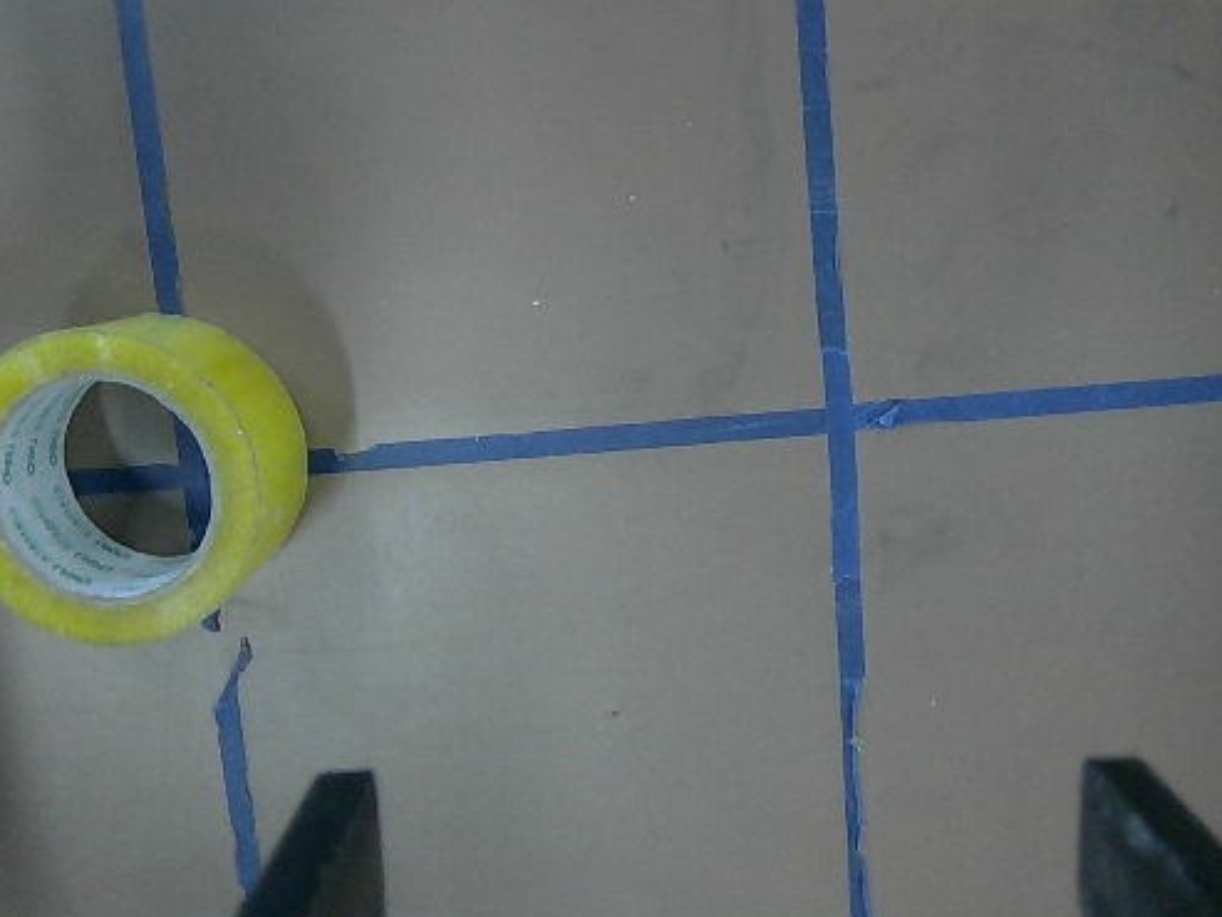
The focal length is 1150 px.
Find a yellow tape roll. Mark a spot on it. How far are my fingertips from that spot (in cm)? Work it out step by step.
Where the fingertips would meet: at (721, 789), depth ≈ 16.0 cm
Yellow tape roll: at (28, 541), depth ≈ 41.0 cm
Forward = object depth - fingertip depth = 41.0 - 16.0 = 25.0 cm
Right of the fingertips ≈ -22.9 cm
Down from the fingertips ≈ 0.2 cm
Straight-line distance = sqrt(forward^2 + right^2 + down^2) = sqrt(25.0^2 + (-22.9)^2 + 0.2^2) = 33.9 cm
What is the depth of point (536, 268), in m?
0.43
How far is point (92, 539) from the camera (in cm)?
44.1
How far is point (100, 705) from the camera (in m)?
0.46
